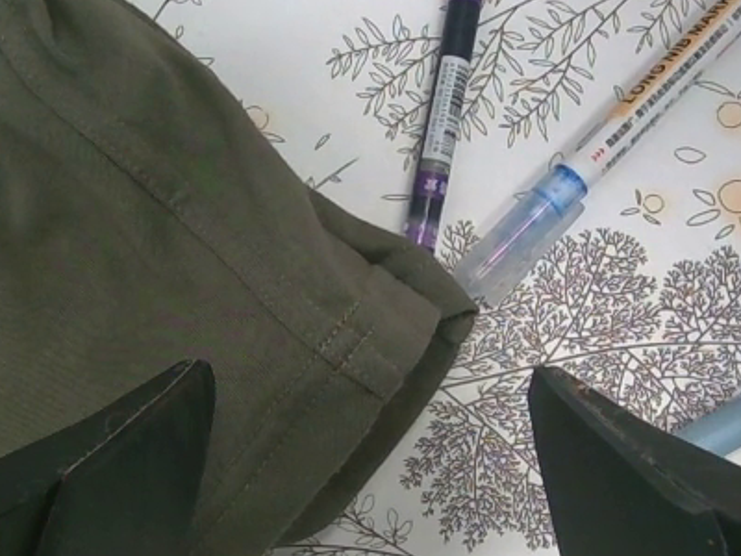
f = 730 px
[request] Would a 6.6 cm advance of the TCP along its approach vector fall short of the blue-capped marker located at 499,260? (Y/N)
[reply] N
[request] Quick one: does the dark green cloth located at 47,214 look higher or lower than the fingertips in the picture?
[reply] In the picture, the dark green cloth located at 47,214 appears higher than the fingertips.
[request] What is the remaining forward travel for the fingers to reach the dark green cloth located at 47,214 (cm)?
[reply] About 4.3 cm along the axis.
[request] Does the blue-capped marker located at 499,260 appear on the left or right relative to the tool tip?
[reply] Right!
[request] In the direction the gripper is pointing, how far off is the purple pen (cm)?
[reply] 6.0 cm more.
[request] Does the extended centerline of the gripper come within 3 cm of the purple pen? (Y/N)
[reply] Y
